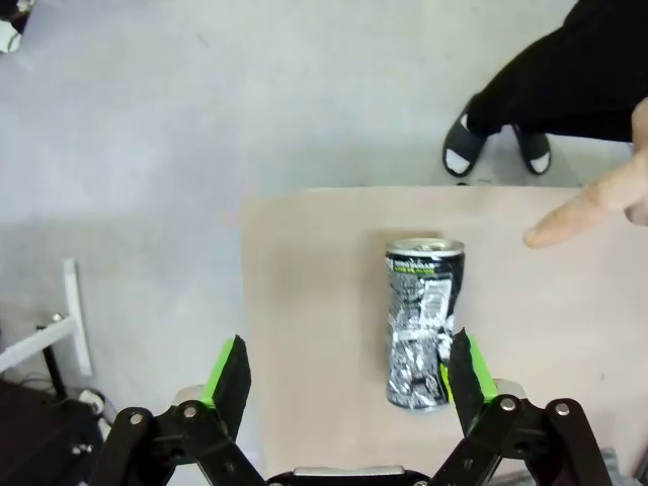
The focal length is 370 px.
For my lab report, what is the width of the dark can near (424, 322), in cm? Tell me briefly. I'd say 4.1 centimetres.
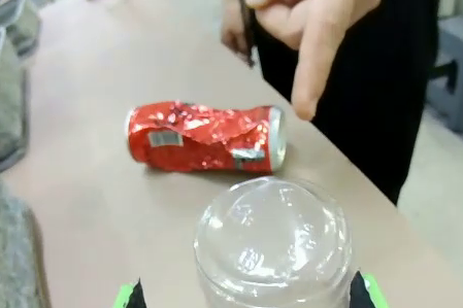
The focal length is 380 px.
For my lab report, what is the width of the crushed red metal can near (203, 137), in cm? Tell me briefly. I'd say 5.1 centimetres.
